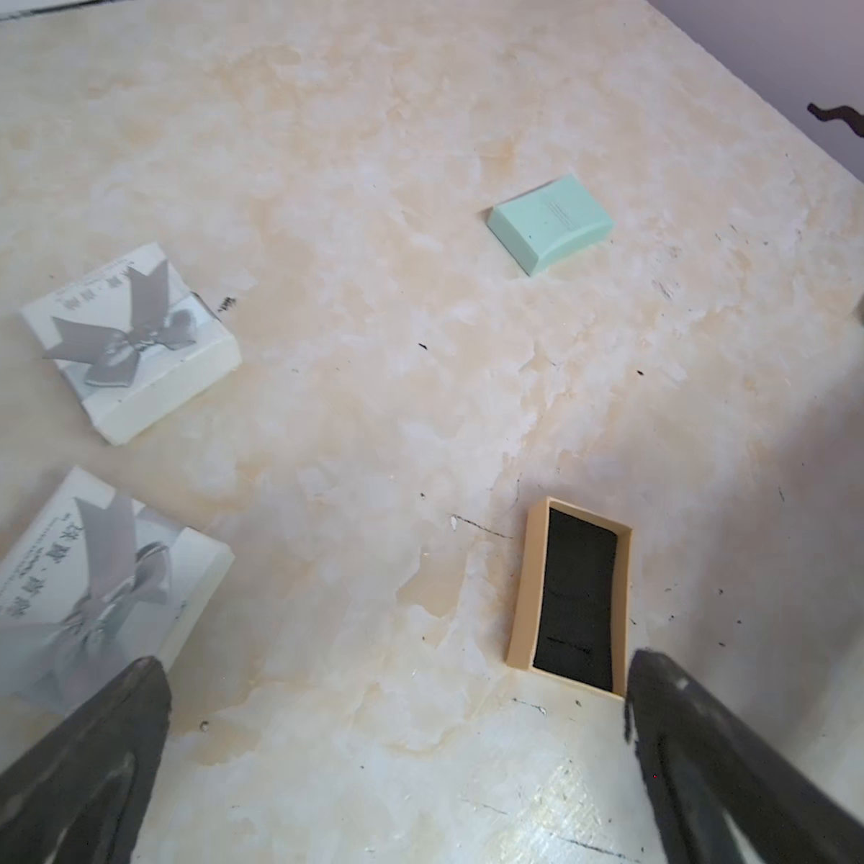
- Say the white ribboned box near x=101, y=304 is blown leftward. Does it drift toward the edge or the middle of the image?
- The edge
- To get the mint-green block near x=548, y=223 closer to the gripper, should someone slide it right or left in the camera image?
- Left
